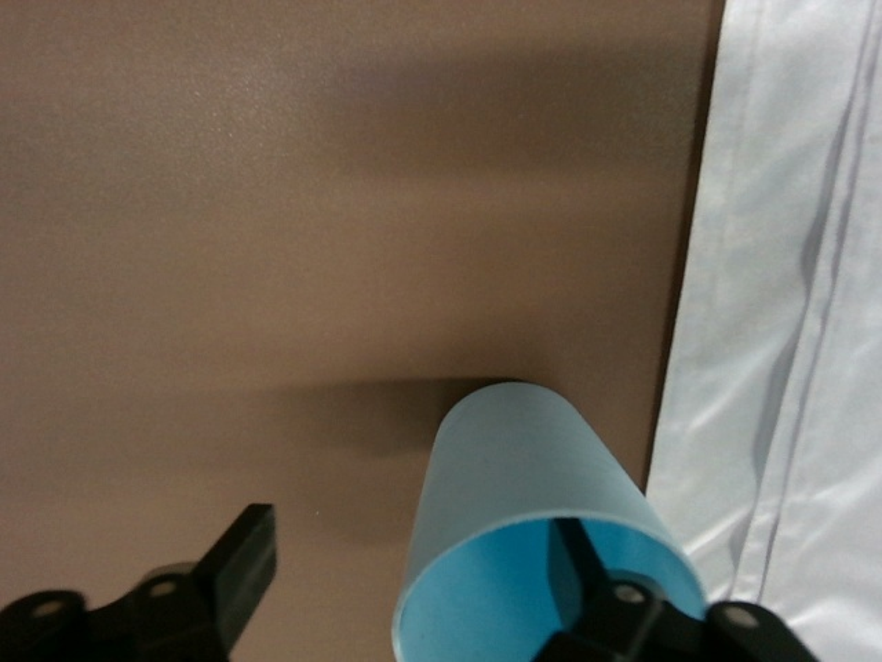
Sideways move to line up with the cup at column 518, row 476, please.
Right: 2.8cm
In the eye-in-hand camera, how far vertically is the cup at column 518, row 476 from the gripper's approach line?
Up: 3.2cm
